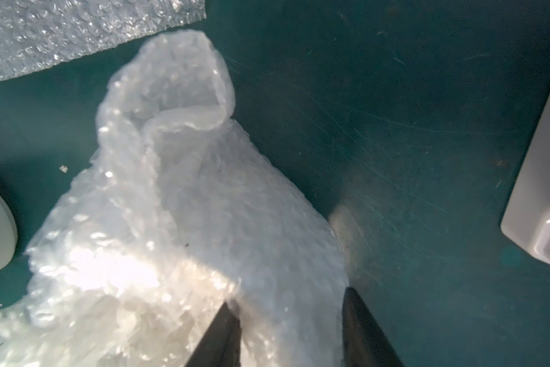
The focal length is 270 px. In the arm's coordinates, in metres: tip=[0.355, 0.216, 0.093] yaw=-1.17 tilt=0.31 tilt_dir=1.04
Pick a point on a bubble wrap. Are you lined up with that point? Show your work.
Bubble wrap: at (17, 1)
Where the gripper would land: (286, 316)
Offset right in the picture ≈ -0.193 m
Offset up in the picture ≈ 0.125 m
Picture right, in the arm's axes = (cos(yaw), sin(yaw)) = (cos(-1.17), sin(-1.17)) = (0.390, -0.921)
Picture up, in the arm's axes = (-sin(yaw), cos(yaw)) = (0.921, 0.390)
Move = offset right × picture right + offset up × picture up = -0.193 × (0.390, -0.921) + 0.125 × (0.921, 0.390) = (0.040, 0.227) m
New position = tip + move = (0.355, 0.216) + (0.040, 0.227) = (0.395, 0.443) m
Length of the move = √(0.040² + 0.227²) = 0.230 m
Lined up (within 0.02 m)? 0.230 ≥ 0.02, so no
